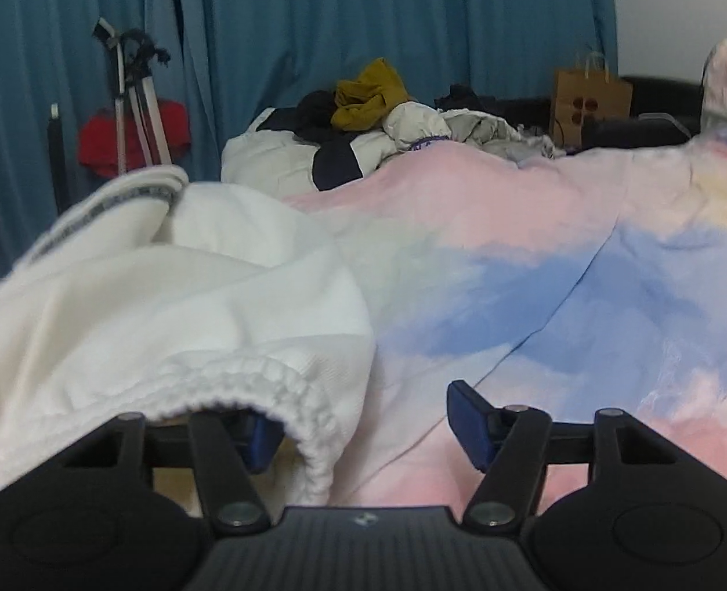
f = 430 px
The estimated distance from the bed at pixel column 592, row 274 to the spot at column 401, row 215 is 21cm.
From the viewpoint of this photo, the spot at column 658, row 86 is 118cm away.
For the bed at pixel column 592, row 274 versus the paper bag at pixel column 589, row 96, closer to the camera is the bed.
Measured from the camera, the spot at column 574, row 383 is 25cm away.
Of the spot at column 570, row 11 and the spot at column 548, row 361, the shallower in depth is the spot at column 548, row 361.
